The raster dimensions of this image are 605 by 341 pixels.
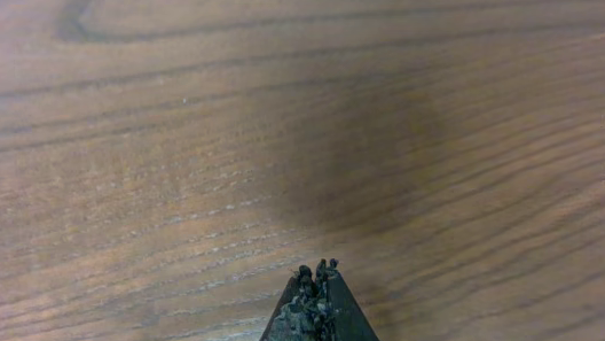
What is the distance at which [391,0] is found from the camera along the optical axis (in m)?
0.192

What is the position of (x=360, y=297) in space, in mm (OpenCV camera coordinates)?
(26, 57, 165)

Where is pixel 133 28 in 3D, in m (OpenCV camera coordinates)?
(-0.090, -0.076, 0.198)

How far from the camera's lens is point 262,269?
0.170 metres

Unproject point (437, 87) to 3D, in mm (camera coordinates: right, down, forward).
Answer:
(65, -40, 180)

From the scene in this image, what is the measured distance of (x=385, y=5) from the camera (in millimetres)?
192

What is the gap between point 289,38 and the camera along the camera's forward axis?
0.627 ft

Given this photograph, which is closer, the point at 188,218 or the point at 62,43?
the point at 188,218

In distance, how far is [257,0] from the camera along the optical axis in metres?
0.197

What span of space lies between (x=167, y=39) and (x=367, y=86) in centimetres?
10.7

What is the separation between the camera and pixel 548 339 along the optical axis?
6.17 inches

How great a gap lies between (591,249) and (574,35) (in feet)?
0.339

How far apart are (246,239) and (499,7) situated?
0.169 m

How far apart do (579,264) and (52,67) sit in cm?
27.4

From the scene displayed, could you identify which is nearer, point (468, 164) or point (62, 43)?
point (468, 164)

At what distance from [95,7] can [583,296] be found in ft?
0.912

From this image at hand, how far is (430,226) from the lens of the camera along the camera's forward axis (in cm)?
16.8

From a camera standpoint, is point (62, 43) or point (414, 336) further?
point (62, 43)

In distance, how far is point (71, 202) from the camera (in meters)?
0.182

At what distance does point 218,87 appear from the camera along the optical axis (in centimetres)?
18.8

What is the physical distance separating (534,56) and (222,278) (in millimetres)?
183
